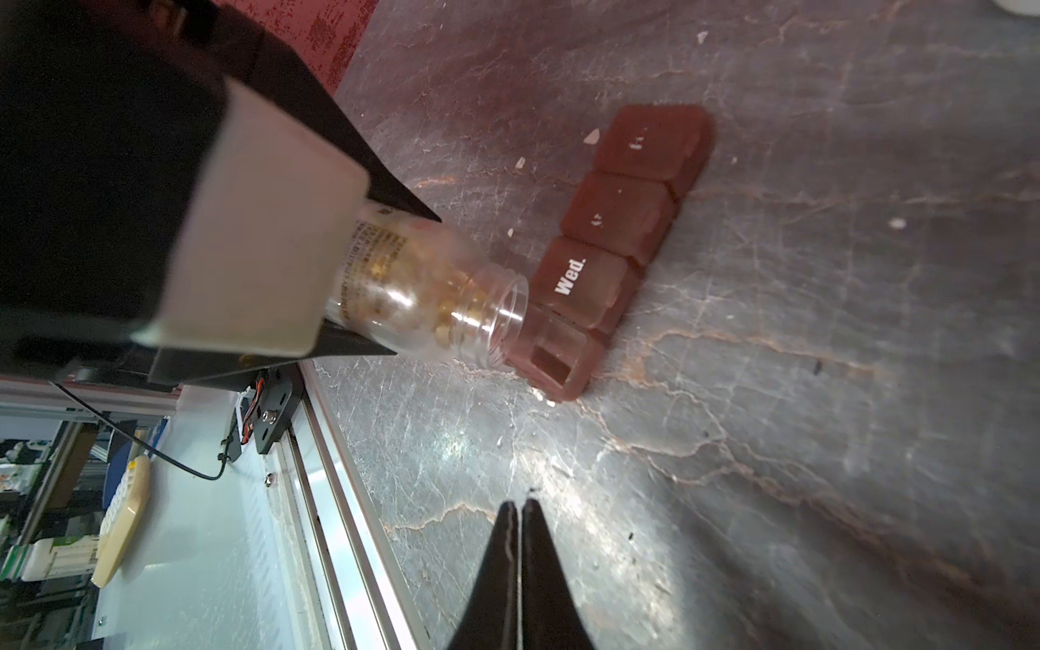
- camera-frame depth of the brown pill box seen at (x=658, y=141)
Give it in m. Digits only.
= 0.137
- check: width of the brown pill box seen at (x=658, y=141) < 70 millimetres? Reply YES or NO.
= YES
